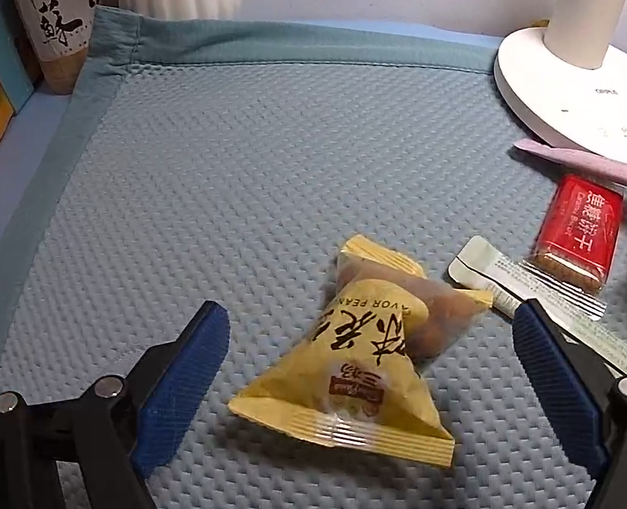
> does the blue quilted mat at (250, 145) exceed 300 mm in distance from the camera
no
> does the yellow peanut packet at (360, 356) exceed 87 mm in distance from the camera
yes
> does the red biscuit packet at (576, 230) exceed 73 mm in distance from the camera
yes
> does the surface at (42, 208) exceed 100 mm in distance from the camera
yes
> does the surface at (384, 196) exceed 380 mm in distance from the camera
no
